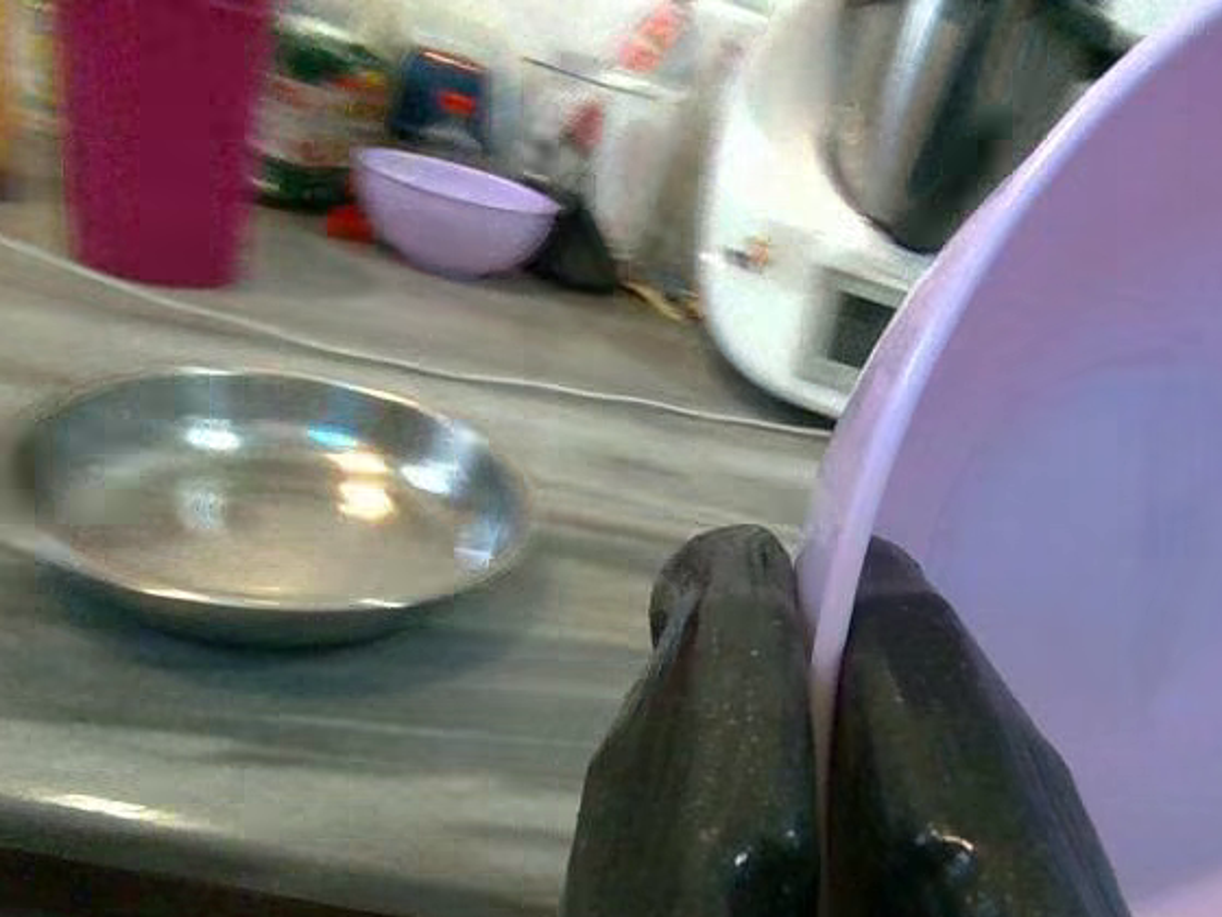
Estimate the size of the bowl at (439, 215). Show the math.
Actual size ≈ 13.1 cm
Endpoints: (358, 192), (540, 245)
Size in pixels = √((540 - 358)² + (245 - 192)²) = 190 px
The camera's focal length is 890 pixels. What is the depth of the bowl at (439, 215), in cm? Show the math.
Distance = focal length × actual size / size in pixels = 890 × 13.1 / 190 = 61.4 cm
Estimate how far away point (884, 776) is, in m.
0.061
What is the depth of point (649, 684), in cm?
6.8
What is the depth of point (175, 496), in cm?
29.9
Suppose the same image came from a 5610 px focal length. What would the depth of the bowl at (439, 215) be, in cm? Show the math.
Distance = focal length × actual size / size in pixels = 5610 × 13.1 / 190 = 386.8 cm
